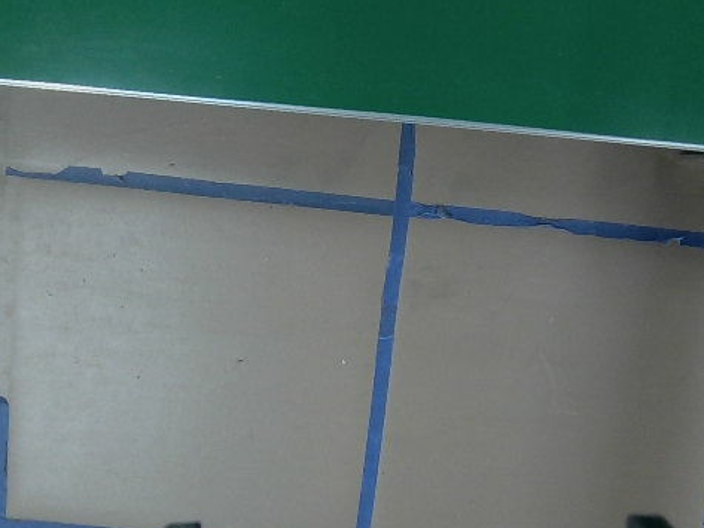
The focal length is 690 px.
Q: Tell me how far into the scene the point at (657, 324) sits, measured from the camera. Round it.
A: 45 cm
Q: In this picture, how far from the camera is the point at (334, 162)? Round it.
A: 44 cm
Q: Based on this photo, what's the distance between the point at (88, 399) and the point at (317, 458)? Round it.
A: 16 cm
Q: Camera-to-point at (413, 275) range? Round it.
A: 45 cm
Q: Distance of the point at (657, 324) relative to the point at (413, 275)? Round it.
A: 16 cm
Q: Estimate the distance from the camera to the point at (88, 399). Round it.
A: 46 cm
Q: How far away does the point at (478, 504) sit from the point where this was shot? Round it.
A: 47 cm
